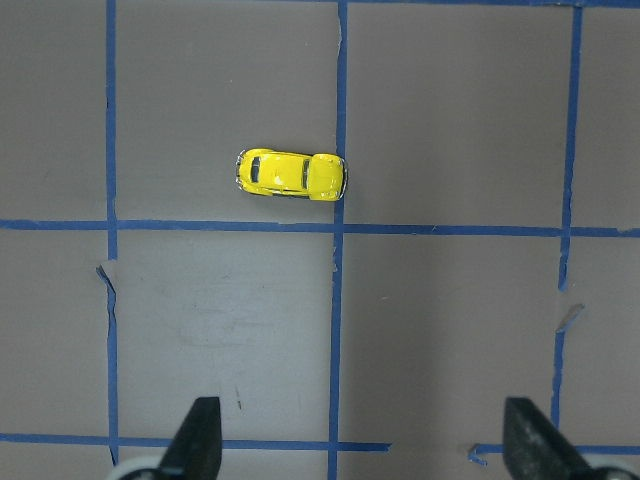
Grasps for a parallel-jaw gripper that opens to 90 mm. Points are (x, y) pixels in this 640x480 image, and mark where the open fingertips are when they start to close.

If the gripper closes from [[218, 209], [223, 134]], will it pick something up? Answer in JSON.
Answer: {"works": false, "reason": "misses"}

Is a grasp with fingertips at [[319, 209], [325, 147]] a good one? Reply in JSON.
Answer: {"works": true}

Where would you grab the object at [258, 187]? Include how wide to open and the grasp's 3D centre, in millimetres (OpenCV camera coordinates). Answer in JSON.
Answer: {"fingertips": [[289, 207], [295, 145]], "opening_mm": 64, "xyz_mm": [-32, -67, 477]}

